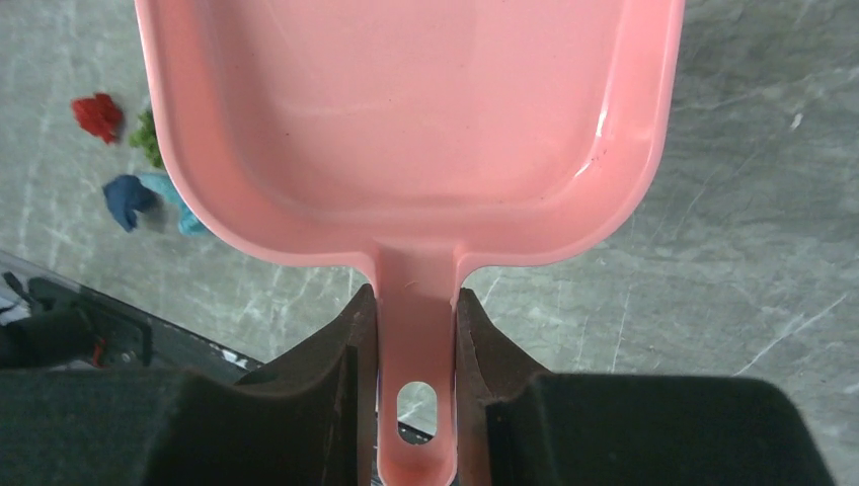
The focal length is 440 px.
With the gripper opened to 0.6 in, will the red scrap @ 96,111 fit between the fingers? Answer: no
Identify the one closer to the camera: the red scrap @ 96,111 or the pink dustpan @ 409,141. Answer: pink dustpan
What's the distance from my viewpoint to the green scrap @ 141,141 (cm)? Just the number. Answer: 39.9
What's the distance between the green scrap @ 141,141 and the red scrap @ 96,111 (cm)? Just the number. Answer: 5.3
